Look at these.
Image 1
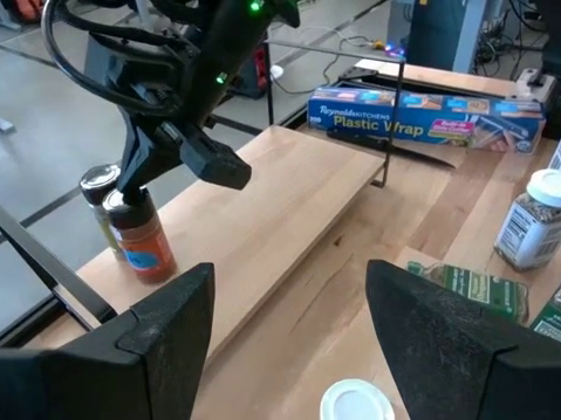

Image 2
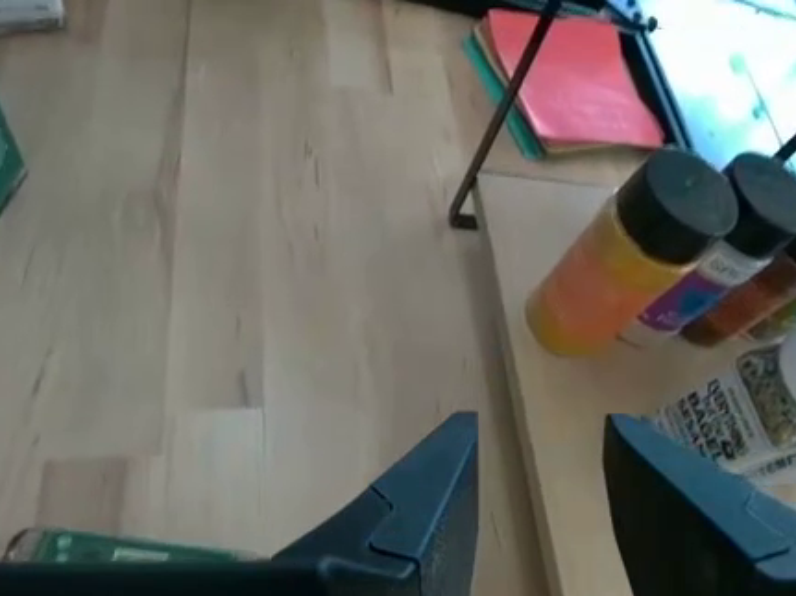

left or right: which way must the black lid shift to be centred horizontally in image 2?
Left
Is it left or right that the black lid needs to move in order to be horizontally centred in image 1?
Right
